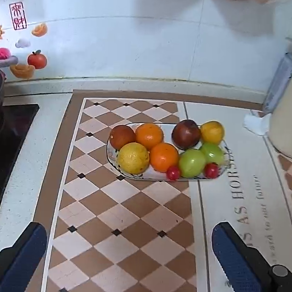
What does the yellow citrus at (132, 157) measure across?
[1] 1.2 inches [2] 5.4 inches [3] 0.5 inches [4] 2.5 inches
4
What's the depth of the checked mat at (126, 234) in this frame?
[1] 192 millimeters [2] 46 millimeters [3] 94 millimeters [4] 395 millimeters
4
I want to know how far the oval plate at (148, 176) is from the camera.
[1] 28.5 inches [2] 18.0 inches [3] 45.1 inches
2
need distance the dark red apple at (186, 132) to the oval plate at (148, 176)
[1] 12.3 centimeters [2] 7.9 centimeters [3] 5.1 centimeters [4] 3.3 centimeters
1
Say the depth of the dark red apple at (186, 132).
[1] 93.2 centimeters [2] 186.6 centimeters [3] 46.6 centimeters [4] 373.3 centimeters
3
